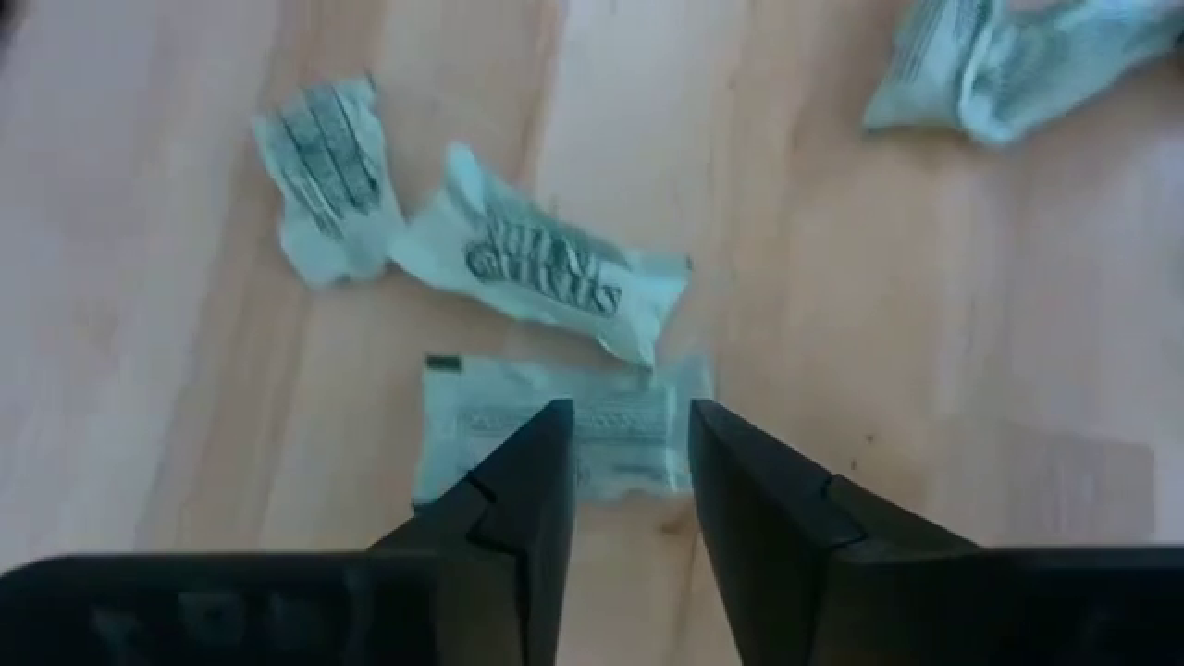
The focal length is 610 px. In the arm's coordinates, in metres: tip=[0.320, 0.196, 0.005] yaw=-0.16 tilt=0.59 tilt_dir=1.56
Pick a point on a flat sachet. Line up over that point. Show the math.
Flat sachet: pixel (626, 437)
Spot straight below the gripper: (649, 433)
Error right in the picture ~ -0.004 m
Error up in the picture ~ -0.001 m
Picture right, in the arm's axes = (cos(yaw), sin(yaw)) = (cos(-0.16), sin(-0.16)) = (0.987, -0.159)
Picture up, in the arm's axes = (-sin(yaw), cos(yaw)) = (0.159, 0.987)
Move = error right * picture right + error up * picture up = -0.004 * (0.987, -0.159) + (-0.001) * (0.159, 0.987) = (-0.004, 0.000) m
Goal = tip + move = (0.320, 0.196) + (-0.004, 0.000) = (0.316, 0.196) m
Length of the move = sqrt((-0.004)**2 + 0.000**2) = 0.004 m
Lined up already (within 0.02 m)? 0.004 < 0.02, so yes
